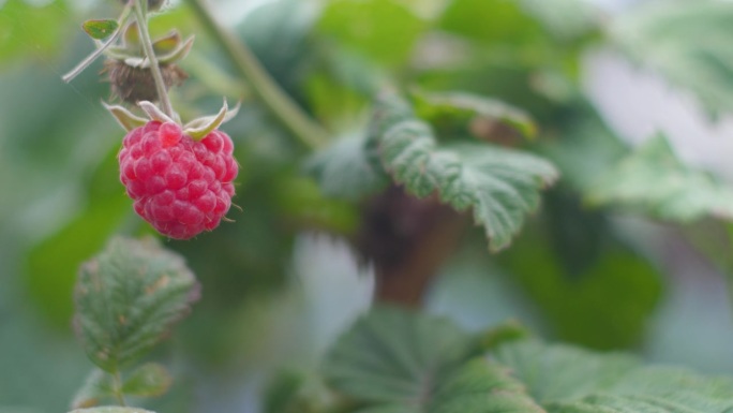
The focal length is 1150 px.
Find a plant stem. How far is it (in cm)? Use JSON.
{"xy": [101, 48], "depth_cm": 17.0}
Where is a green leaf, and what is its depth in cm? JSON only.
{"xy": [461, 171], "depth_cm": 21.0}
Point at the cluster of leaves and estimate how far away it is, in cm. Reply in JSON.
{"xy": [130, 318], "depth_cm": 19.9}
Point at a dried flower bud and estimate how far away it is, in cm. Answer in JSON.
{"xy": [140, 80], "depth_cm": 17.8}
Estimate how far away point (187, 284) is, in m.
0.207
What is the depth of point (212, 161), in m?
0.171
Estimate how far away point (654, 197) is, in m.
0.244
